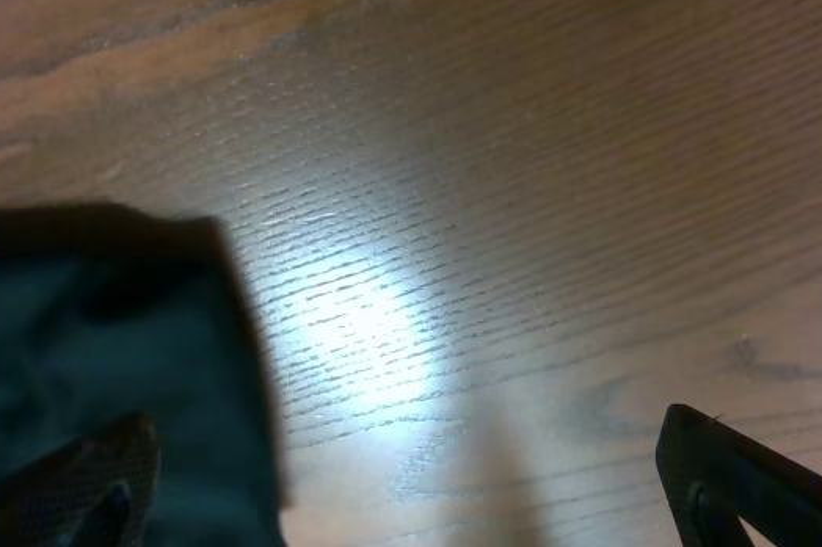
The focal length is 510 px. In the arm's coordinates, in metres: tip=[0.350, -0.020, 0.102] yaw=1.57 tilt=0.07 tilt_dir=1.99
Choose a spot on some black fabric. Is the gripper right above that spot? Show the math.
Black fabric: at (74, 325)
Where the gripper would land: (385, 239)
Offset right in the image ≈ -0.126 m
Offset up in the image ≈ -0.033 m
Image right, in the arm's axes = (cos(yaw), sin(yaw)) = (cos(1.57), sin(1.57)) = (0.001, 1.000)
Image up, in the arm's axes = (-sin(yaw), cos(yaw)) = (-1.000, 0.001)
Move = offset right × image right + offset up × image up = -0.126 × (0.001, 1.000) + (-0.033) × (-1.000, 0.001) = (0.033, -0.126) m
Goal = tip + move = (0.350, -0.020) + (0.033, -0.126) = (0.383, -0.146) m
Distance to move = √(0.033² + (-0.126)²) = 0.130 m
Lined up (within 0.02 m)? 0.130 ≥ 0.02, so no
